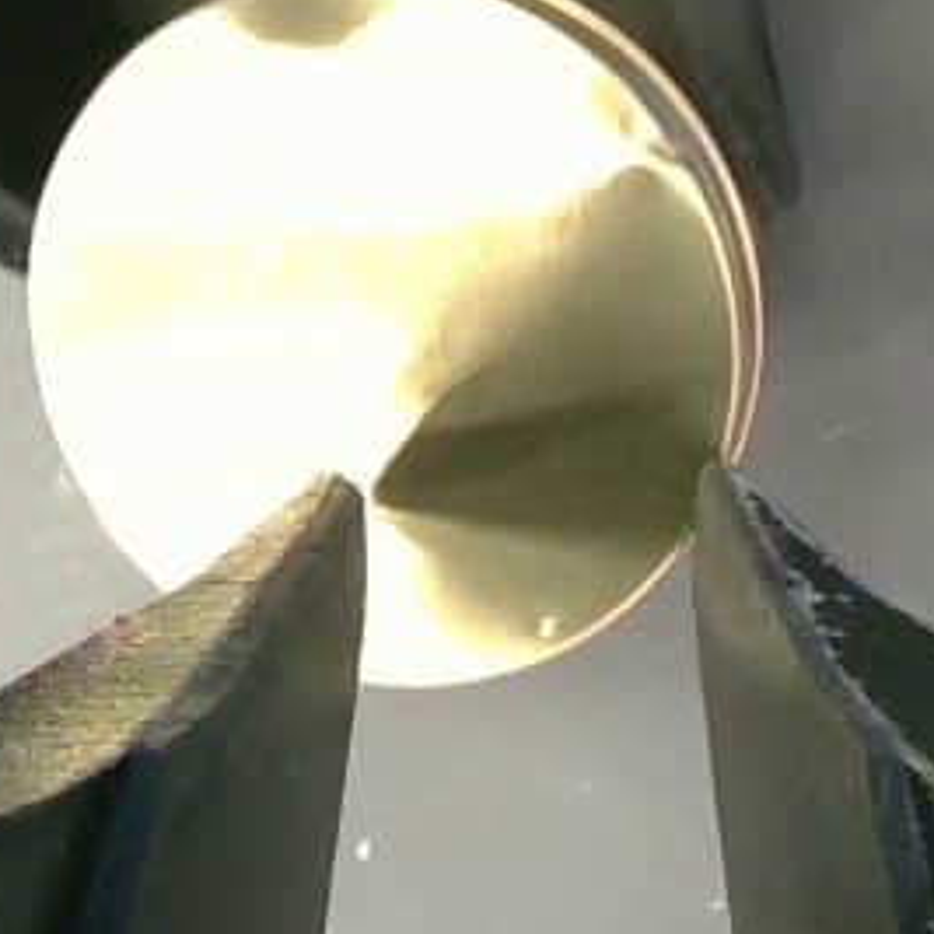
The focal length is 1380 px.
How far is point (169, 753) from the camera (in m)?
0.076
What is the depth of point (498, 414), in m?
0.149
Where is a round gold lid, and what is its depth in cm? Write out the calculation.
Position in the image: (390, 229)
Opposite edges: (64, 154), (728, 459)
Size in pixels = √((728 - 64)² + (459 - 154)²) = 731 px
Actual size ≈ 8.1 cm
Distance from the camera = focal length × actual size / size in pixels = 1380 × 8.1 / 731 = 15.3 cm
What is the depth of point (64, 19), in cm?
20.0
